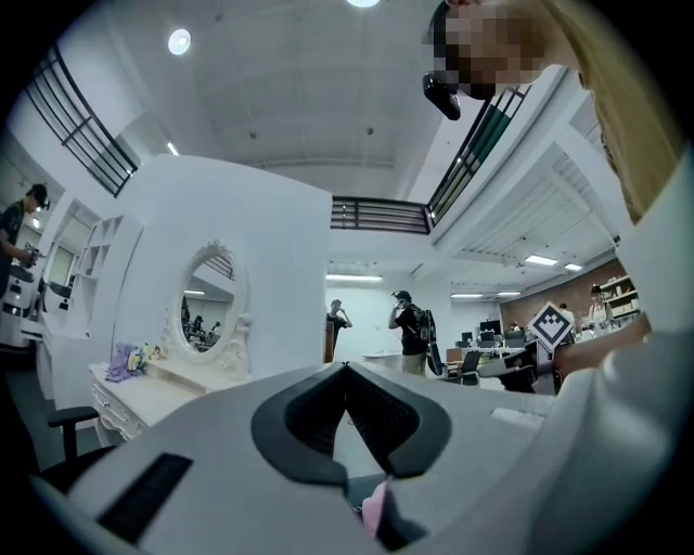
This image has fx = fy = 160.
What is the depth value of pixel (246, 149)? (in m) I'd say 3.860 metres.
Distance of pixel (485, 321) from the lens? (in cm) Approximately 547.4 centimetres.
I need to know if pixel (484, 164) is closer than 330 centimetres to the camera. Yes.
